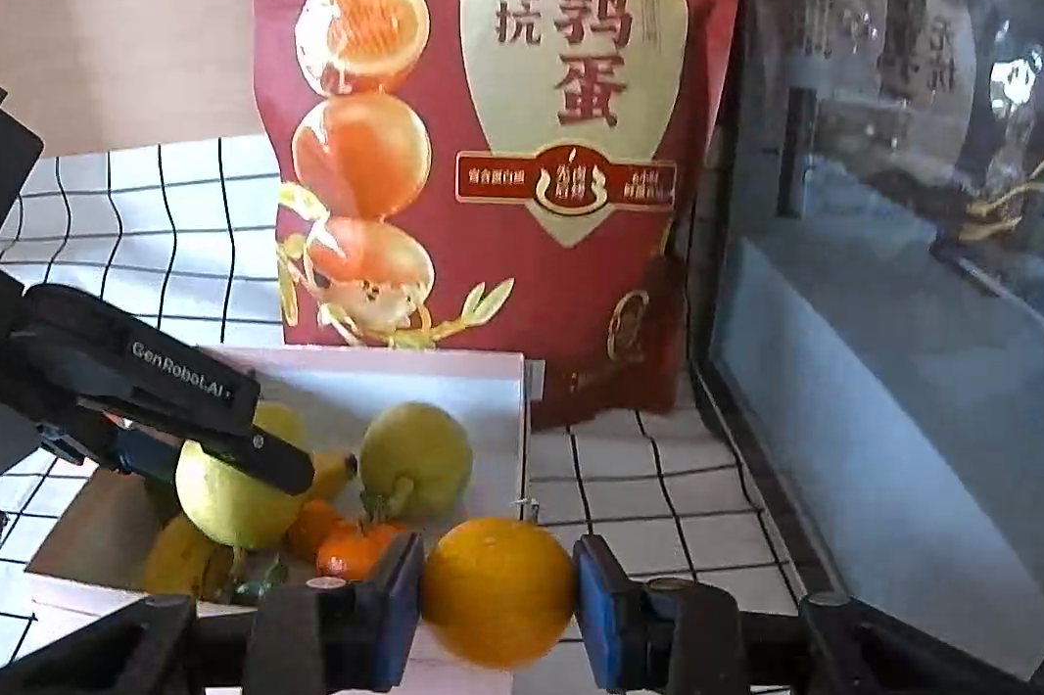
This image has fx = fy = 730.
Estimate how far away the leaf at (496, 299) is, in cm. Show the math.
Physical size ≈ 3.4 cm
Endpoints: (472, 325), (514, 280)
Size in the image = √((514 − 472)² + (325 − 280)²) = 62 px
Depth = focal length × physical size / size in the image = 730 × 3.4 / 62 = 40.0 cm
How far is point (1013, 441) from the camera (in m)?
0.171
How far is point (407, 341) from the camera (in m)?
0.415
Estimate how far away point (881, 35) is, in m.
0.236
